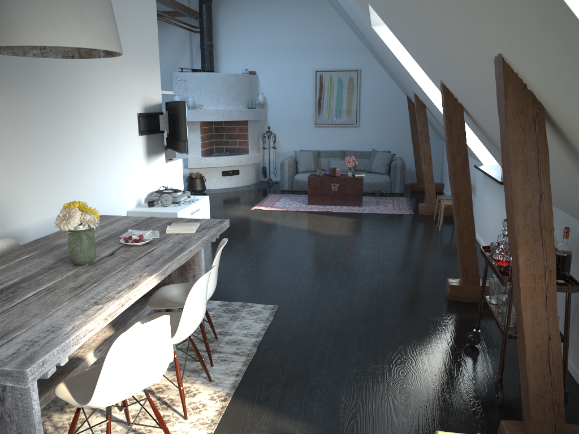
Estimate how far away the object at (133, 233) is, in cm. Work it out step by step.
Edges: (122, 234), (152, 231)
Actual span: about 20.8 cm
Span in the image = sqrt((152 - 122)^2 + (234 - 231)^2) = 30 px
Focal length: about 500 px
Depth = focal length * actual span / span in the image = 500 * 20.8 / 30 = 346.7 cm
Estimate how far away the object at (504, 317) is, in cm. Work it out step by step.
Edges: (512, 307), (512, 327)
Actual span: about 12.0 cm
Span in the image = 327 - 307 = 20 px
Depth = focal length * actual span / span in the image = 500 * 12.0 / 20 = 300.0 cm
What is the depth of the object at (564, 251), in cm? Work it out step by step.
Edges: (565, 227), (565, 282)
Actual span: about 30.4 cm
Span in the image = 282 - 227 = 55 px
Depth = focal length * actual span / span in the image = 500 * 30.4 / 55 = 276.4 cm
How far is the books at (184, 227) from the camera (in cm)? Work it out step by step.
Edges: (166, 227), (198, 227)
Actual span: about 23.4 cm
Span in the image = 198 - 166 = 32 px
Depth = focal length * actual span / span in the image = 500 * 23.4 / 32 = 365.6 cm
